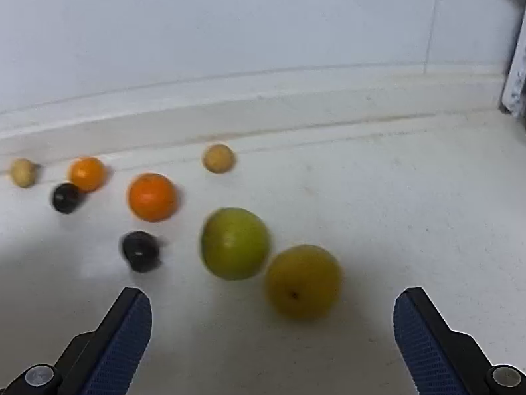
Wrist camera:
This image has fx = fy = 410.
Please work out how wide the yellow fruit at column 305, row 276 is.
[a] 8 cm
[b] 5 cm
b
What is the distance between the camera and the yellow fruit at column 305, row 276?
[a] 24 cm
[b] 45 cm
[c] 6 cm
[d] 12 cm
a
